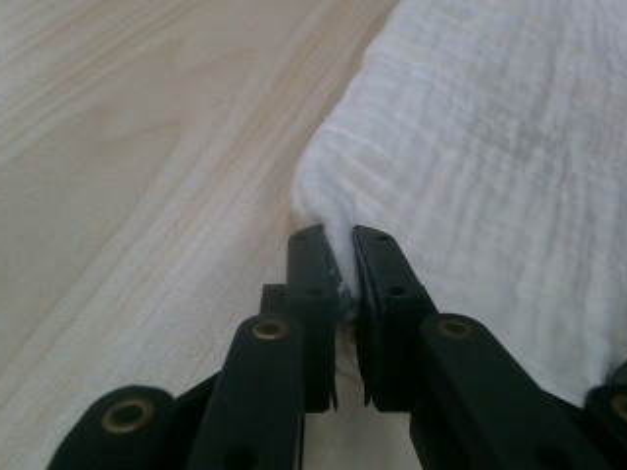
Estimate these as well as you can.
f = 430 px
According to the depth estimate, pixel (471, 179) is 4.8 inches from the camera.
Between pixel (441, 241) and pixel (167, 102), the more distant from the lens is pixel (167, 102).
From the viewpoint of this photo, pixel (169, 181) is 4.6 inches away.
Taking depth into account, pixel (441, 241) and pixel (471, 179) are 1.1 inches apart.
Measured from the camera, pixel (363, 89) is 5.6 inches away.
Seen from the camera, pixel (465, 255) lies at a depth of 4.1 inches.
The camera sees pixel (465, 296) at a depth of 3.9 inches.
